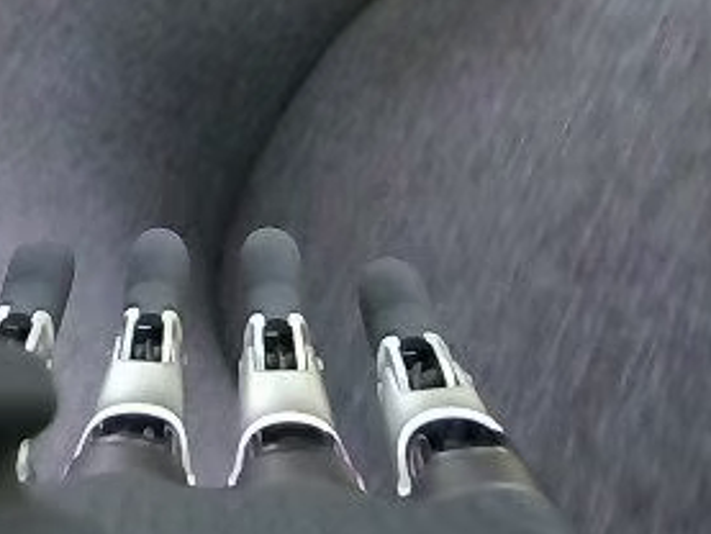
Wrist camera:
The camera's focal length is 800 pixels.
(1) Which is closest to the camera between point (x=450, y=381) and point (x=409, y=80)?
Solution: point (x=450, y=381)
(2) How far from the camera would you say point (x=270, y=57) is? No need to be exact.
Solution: 85 cm
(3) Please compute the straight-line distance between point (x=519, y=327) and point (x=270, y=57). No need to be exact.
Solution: 47 cm
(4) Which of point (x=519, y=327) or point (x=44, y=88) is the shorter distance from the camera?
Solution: point (x=519, y=327)
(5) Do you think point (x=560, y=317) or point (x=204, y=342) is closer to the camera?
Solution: point (x=560, y=317)
